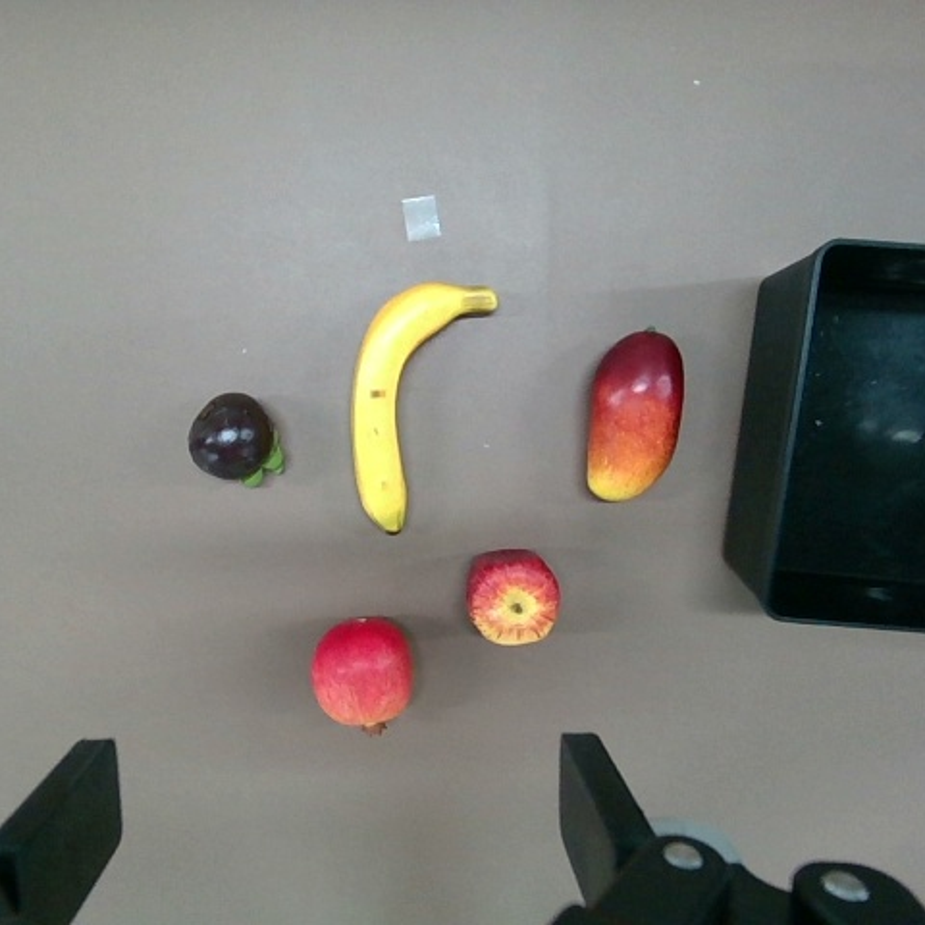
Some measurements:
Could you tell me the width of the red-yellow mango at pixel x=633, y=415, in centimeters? 6.2 centimeters
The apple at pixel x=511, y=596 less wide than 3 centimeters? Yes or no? No
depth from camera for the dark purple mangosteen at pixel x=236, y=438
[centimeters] 51.9 centimeters
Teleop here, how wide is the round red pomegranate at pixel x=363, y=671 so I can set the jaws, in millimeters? 75 millimeters
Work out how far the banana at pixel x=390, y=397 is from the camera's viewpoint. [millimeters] 530 millimeters
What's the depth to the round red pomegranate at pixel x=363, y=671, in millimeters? 534 millimeters
